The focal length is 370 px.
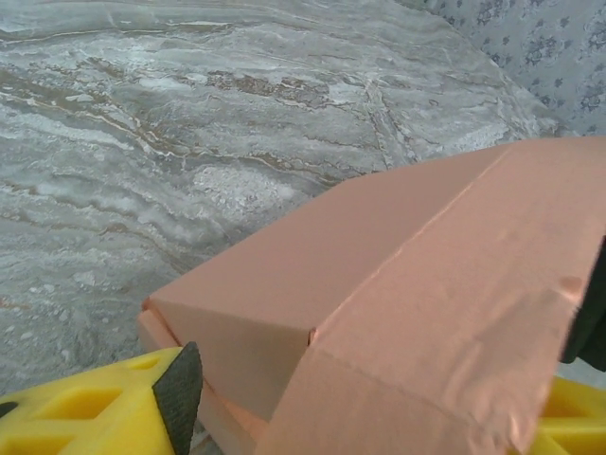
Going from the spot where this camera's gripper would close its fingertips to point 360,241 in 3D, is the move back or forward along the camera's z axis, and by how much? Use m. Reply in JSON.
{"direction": "forward", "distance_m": 0.030}

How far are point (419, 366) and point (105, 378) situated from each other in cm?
6.1

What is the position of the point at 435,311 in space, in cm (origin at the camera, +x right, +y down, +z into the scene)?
(2.7, 1.7, 7.8)

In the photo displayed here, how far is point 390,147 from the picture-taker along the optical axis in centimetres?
34.8

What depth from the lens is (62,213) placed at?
0.206m

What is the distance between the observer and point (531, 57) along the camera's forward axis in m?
0.602

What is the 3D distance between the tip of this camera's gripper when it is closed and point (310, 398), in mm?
24

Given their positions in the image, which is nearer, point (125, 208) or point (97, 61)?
point (125, 208)

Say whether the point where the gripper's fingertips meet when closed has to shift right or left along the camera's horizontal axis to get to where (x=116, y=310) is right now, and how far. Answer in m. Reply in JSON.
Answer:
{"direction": "left", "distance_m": 0.097}

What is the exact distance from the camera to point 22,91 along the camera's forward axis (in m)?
0.246

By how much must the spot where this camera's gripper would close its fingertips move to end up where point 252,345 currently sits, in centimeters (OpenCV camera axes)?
(-1.7, -0.2, 1.1)

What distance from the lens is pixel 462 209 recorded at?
4.53 inches

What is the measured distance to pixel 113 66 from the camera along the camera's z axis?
28.9cm

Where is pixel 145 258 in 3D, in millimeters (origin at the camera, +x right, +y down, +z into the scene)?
(-91, 17, 207)

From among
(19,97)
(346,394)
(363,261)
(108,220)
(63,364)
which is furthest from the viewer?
(19,97)

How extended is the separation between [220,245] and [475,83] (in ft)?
1.470

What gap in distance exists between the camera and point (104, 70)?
0.930 feet

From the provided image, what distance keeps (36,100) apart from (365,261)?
0.259 meters

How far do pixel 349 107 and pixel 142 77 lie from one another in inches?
7.39

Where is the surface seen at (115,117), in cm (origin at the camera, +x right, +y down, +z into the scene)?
(-13.6, -7.8, 25.9)

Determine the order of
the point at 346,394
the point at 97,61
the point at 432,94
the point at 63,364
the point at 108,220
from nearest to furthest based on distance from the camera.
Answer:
the point at 346,394, the point at 63,364, the point at 108,220, the point at 97,61, the point at 432,94

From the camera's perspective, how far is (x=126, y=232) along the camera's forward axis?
0.212 meters

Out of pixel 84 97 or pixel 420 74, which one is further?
pixel 420 74

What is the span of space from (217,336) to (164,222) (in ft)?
0.411

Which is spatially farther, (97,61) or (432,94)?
(432,94)

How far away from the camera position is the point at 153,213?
0.225m
